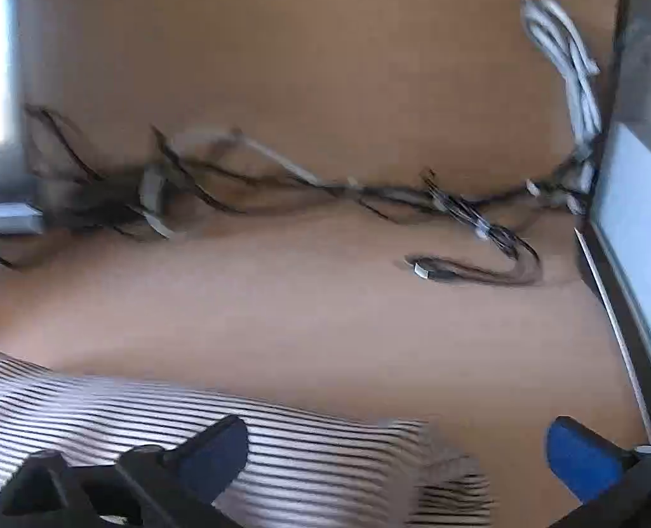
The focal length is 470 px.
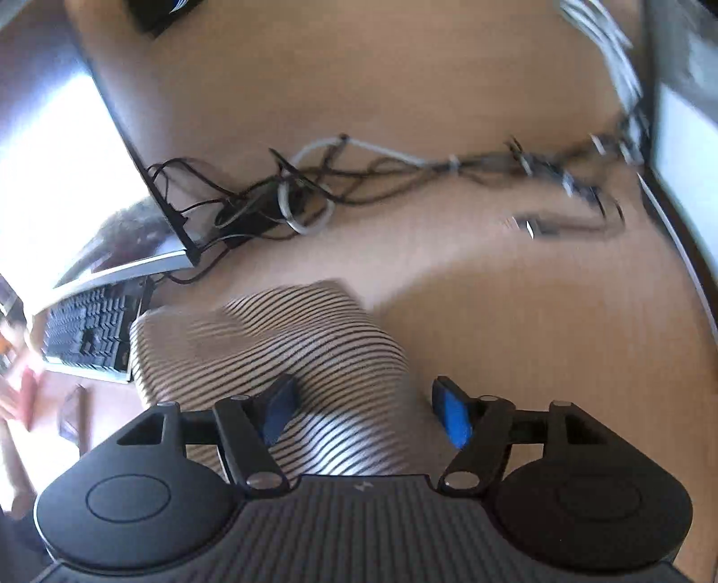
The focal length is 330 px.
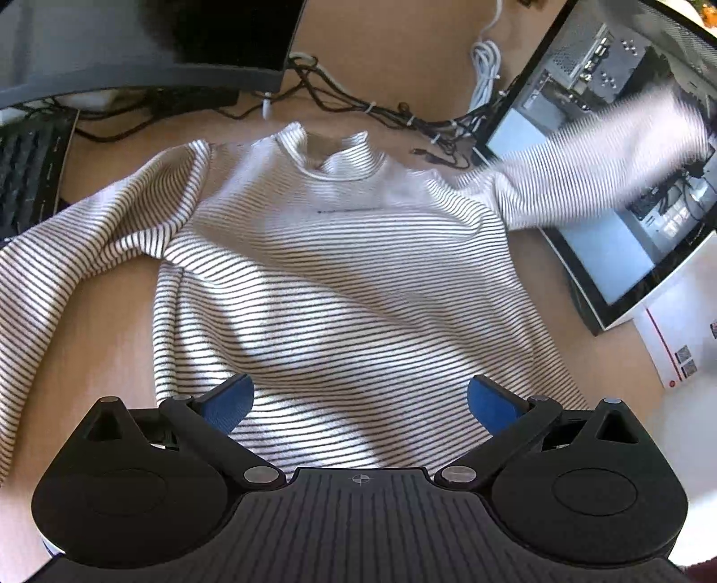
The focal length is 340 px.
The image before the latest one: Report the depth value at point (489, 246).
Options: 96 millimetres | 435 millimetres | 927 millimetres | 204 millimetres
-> 204 millimetres
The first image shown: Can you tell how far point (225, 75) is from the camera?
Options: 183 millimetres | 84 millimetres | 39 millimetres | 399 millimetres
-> 399 millimetres
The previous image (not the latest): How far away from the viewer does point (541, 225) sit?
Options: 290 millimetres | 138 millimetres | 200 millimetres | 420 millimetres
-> 200 millimetres
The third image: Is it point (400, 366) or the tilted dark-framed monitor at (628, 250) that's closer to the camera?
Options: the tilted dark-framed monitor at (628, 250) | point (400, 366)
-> point (400, 366)
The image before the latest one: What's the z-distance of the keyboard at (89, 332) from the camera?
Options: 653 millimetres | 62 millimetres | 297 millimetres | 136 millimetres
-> 297 millimetres
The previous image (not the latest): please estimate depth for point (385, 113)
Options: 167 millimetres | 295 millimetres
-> 295 millimetres
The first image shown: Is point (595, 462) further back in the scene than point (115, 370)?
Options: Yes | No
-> No
